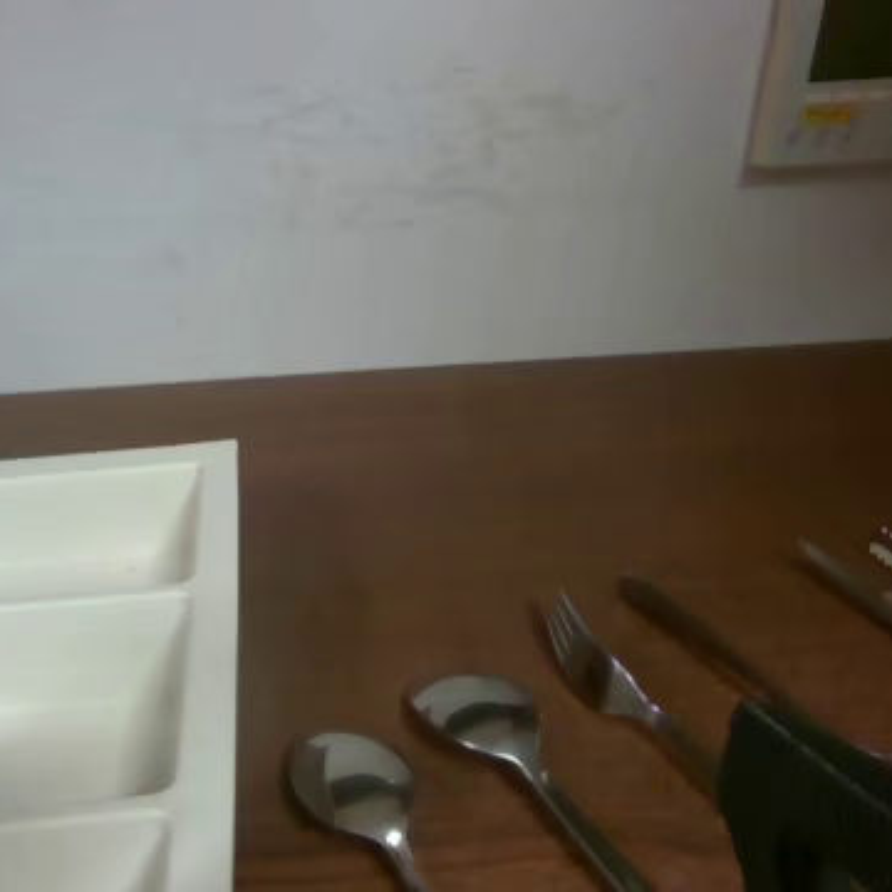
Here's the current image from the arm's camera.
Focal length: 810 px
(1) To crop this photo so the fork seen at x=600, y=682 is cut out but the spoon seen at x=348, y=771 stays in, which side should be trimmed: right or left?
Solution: right
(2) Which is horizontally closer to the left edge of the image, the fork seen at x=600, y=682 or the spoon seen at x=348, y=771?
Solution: the spoon
